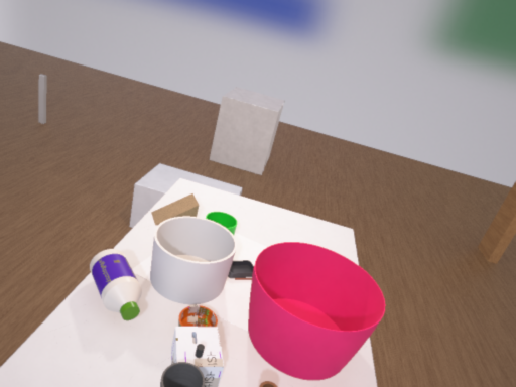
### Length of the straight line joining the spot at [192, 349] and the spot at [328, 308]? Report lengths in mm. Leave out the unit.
326

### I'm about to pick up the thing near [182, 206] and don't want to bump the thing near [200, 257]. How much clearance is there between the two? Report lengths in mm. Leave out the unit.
128

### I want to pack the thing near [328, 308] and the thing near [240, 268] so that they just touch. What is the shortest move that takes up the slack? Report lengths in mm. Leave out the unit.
73

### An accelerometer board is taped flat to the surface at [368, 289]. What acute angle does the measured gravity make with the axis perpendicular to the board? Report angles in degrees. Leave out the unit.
84

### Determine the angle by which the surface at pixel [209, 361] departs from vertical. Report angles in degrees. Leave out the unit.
89

